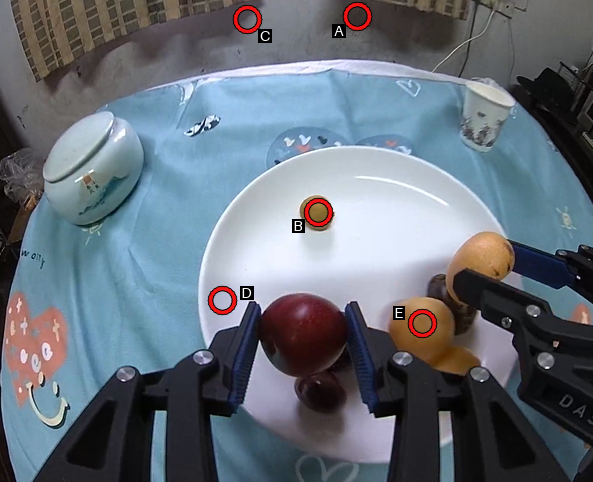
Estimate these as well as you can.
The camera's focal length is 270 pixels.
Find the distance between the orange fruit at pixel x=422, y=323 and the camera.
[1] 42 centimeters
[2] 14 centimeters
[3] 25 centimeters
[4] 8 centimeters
[2]
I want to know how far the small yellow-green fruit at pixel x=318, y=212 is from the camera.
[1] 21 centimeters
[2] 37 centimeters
[1]
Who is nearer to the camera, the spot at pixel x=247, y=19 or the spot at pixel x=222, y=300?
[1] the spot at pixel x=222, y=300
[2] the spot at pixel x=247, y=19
[1]
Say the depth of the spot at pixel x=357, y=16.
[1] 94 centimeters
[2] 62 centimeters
[2]
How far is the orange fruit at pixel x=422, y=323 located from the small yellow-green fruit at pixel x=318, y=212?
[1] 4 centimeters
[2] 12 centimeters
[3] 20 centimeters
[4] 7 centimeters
[2]
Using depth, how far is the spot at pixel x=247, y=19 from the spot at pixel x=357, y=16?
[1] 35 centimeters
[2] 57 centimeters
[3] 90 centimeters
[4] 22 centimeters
[1]
